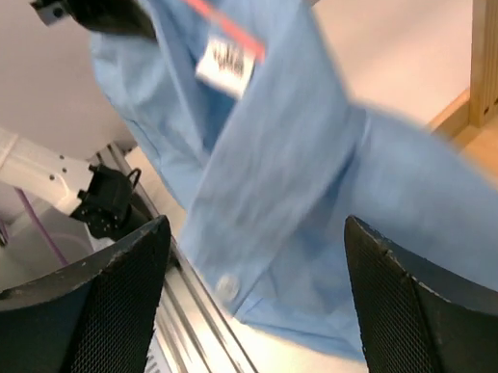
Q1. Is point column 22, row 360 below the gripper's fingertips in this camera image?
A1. yes

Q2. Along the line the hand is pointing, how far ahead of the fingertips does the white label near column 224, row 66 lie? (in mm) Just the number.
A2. 63

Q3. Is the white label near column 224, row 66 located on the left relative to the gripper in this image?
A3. yes

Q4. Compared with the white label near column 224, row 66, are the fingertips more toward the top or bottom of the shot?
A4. bottom

